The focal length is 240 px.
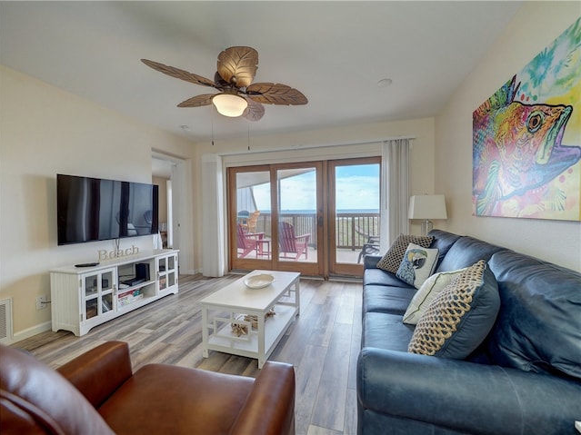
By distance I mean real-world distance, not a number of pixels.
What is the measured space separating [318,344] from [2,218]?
2925 millimetres

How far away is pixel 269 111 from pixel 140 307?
9.51 feet

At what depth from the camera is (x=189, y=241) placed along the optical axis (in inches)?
173

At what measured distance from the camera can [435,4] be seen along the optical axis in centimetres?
152

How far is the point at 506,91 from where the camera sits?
165 centimetres

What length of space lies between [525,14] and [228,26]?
1907 mm

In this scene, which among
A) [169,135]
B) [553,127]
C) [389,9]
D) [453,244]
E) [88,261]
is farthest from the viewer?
[169,135]

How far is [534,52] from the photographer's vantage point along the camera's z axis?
4.62 ft

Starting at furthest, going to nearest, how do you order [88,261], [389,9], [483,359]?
[88,261], [389,9], [483,359]

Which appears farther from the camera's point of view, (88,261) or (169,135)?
(169,135)

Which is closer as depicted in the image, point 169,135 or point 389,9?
point 389,9

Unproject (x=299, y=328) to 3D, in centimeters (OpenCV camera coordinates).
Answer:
(9, 108, 234)

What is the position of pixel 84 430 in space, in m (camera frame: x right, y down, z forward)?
(-0.37, 0.39, 0.43)

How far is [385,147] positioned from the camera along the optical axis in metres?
3.47

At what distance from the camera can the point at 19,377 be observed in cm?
39

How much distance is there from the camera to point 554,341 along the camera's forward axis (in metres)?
0.79

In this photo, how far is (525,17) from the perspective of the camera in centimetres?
150

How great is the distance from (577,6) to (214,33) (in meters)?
2.01

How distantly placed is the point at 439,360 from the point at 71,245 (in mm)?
3354

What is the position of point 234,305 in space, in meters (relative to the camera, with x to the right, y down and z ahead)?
(-0.42, 0.66, 1.80)

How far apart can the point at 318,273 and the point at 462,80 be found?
3.10m

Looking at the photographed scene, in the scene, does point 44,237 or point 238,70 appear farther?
point 44,237

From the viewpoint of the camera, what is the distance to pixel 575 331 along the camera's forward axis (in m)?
0.75
